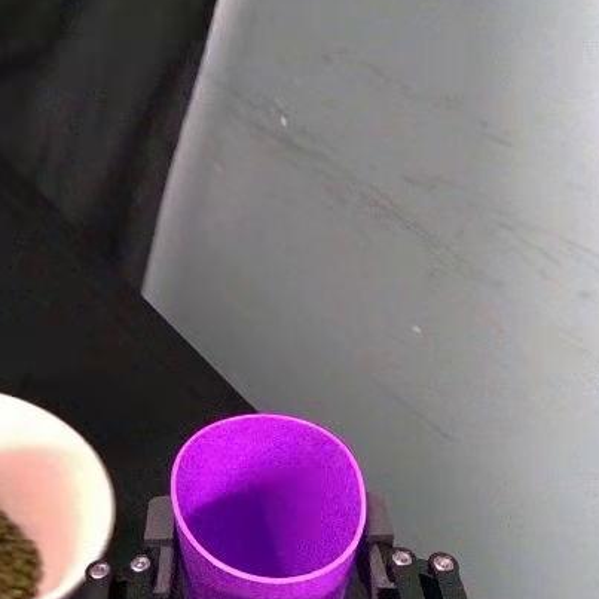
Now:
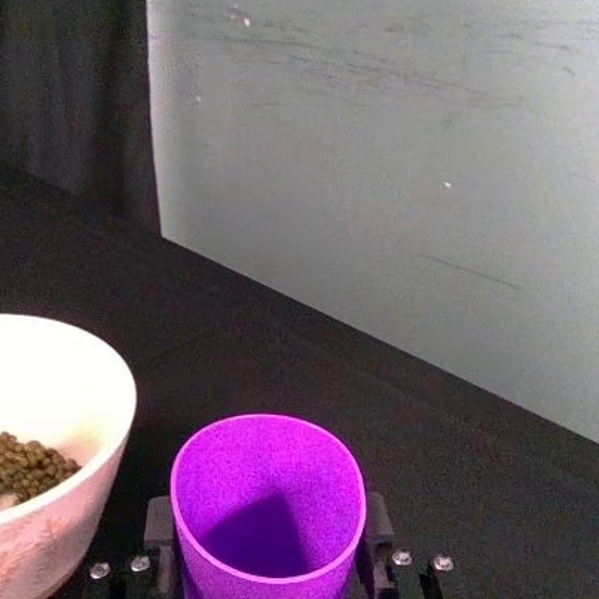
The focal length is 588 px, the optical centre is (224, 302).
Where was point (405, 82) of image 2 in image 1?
[406, 228]
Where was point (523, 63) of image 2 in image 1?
[509, 253]
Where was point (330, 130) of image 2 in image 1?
[329, 243]
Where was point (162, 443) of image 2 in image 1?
hidden
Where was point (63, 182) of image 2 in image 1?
[69, 202]
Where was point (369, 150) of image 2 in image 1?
[357, 274]
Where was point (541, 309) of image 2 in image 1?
[464, 465]
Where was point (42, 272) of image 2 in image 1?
[35, 316]
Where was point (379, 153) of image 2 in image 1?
[365, 280]
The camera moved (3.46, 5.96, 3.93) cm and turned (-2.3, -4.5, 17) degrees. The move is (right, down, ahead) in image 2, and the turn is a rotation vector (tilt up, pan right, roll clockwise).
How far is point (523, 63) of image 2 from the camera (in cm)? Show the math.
In image 1: (509, 253)
Lens distortion: small
With the camera's turn undone = (509, 253) rotated by (2.3, 4.5, -17) degrees = (538, 135)
Parallax in y = 135 - 63 = 72 px
Pixels from centre = 135 - 302 = -167 px
Depth = (focal length · move down - pixels from centre · move ahead) / parallax = (588 · 5.96 - (-167) · 3.93) / 72 = (3504.48 - (-656.31)) / 72 = 4160.79 / 72 = 57.8 cm
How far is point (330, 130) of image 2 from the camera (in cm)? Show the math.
In image 1: (329, 243)
Lens distortion: small
With the camera's turn undone = (329, 243) rotated by (2.3, 4.5, -17) degrees = (351, 183)
Parallax in y = 183 - 130 = 53 px
Pixels from centre = 183 - 302 = -119 px
Depth = (focal length · move down - pixels from centre · move ahead) / parallax = (588 · 5.96 - (-119) · 3.93) / 53 = (3504.48 - (-467.67)) / 53 = 3972.15 / 53 = 74.9 cm
